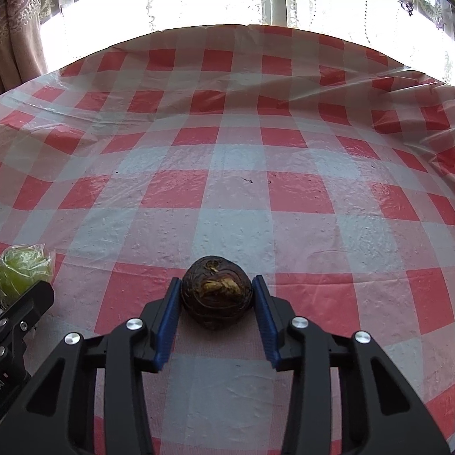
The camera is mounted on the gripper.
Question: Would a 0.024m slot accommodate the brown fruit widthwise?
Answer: No

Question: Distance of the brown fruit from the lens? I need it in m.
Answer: 0.105

